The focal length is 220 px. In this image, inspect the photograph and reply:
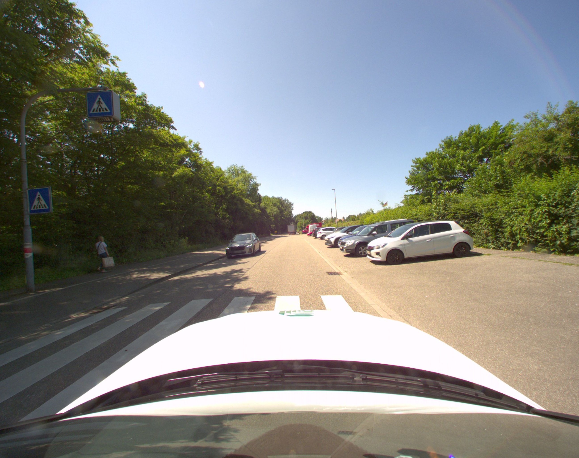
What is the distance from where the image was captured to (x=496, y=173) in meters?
13.7

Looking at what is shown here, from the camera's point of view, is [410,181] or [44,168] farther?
[410,181]

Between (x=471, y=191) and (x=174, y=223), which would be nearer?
(x=471, y=191)

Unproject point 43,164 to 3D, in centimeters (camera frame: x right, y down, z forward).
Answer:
(-1055, -262, 913)

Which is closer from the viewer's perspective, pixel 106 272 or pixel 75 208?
pixel 106 272

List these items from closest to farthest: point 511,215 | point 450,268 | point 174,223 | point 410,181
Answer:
point 450,268, point 511,215, point 174,223, point 410,181

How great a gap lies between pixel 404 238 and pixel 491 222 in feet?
13.0

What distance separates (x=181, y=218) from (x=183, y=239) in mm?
3875

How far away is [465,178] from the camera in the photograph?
64.6ft

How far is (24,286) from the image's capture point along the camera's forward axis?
7.28m

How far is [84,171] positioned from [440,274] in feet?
58.1

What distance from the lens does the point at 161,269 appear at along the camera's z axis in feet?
32.7

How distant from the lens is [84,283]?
7.57 metres

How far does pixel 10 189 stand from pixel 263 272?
9.15 metres

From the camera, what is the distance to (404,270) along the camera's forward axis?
6.83m

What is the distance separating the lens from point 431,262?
7.54 meters

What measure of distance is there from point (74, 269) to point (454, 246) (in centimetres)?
1563

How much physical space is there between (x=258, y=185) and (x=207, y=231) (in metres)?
36.6

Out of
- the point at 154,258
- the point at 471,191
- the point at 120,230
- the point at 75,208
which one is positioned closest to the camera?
the point at 75,208

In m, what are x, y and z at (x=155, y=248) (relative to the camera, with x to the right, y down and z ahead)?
(-10.91, 1.60, 17.15)

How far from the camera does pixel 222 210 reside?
33.0 meters

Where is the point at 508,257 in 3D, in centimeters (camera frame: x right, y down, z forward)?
(688, 95, 694)

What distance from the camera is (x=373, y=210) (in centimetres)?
2653
